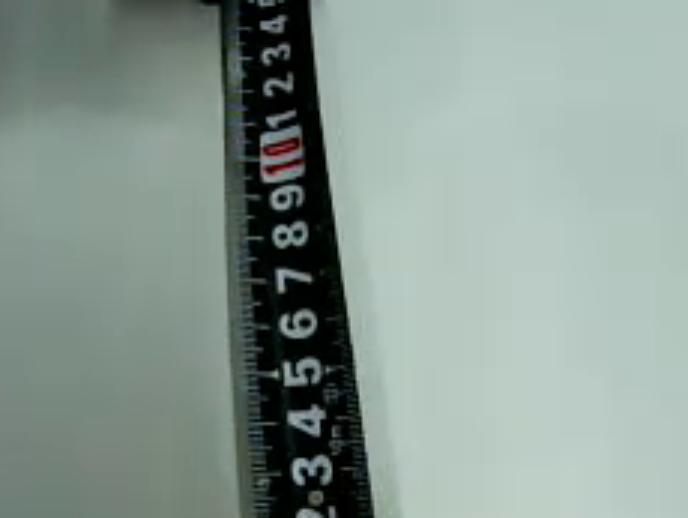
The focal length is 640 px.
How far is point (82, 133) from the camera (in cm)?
15.6
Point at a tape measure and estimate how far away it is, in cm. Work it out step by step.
Location: (303, 441)
Edge pixels: (236, 310), (346, 298)
Size in the image = sqrt((346 - 236)^2 + (310 - 298)^2) = 111 px
Physical size ≈ 2.2 cm
Distance from the camera = focal length * physical size / size in the image = 640 * 2.2 / 111 = 12.7 cm
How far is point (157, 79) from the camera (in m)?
0.16
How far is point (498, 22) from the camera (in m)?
0.17
